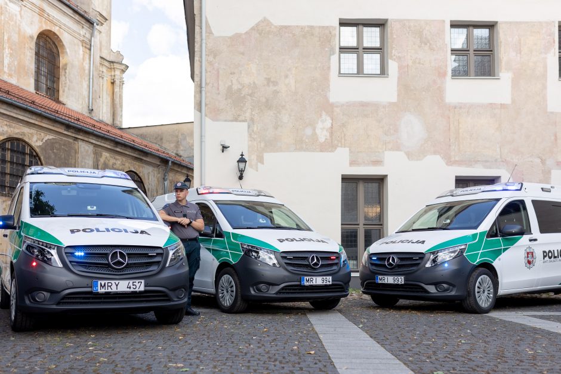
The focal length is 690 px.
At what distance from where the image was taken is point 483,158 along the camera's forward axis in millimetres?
18062

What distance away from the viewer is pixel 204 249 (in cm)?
1116

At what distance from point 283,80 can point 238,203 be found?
7.26m

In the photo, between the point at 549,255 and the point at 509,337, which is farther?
the point at 549,255

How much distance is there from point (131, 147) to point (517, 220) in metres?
23.2

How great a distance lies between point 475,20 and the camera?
60.2ft

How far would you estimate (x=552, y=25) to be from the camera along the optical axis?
18438 mm

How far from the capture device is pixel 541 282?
11656 millimetres

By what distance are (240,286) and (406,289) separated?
2578mm

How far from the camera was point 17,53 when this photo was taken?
31.5 m

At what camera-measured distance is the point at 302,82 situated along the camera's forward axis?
18.2 m

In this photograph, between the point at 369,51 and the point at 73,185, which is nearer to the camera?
the point at 73,185

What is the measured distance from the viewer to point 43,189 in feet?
30.1

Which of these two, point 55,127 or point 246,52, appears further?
point 55,127

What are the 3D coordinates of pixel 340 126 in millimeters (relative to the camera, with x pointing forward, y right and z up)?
(18031, 1561, 1584)

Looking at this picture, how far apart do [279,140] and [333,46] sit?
2.86 meters

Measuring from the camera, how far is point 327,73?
18172 mm

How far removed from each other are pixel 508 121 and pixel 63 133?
16.8 meters

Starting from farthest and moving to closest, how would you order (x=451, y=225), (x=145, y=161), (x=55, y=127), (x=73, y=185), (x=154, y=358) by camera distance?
(x=145, y=161), (x=55, y=127), (x=451, y=225), (x=73, y=185), (x=154, y=358)

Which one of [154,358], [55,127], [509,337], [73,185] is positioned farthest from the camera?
[55,127]

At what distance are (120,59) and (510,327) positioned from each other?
46.4m

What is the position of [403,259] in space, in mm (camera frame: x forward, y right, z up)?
(10789, 1919, -1134)

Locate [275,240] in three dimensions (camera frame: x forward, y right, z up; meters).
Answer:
(10.24, -0.07, -0.79)
